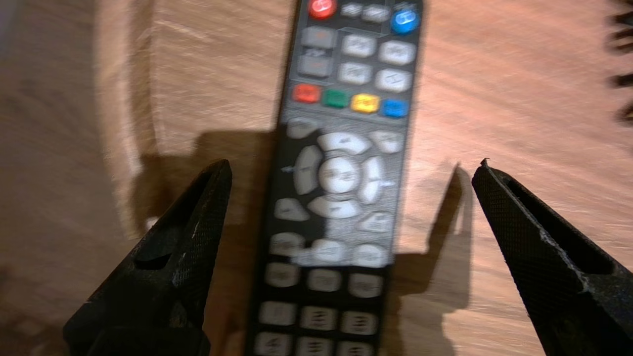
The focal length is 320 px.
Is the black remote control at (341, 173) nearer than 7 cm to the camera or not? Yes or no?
No.
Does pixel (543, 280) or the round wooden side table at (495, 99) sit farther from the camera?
The round wooden side table at (495, 99).
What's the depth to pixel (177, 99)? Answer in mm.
Approximately 125 mm.
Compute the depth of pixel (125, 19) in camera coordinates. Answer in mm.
Approximately 122 mm.
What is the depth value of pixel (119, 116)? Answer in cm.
Approximately 12.1 cm.
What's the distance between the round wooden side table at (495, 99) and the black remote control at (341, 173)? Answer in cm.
Approximately 7.8 cm.
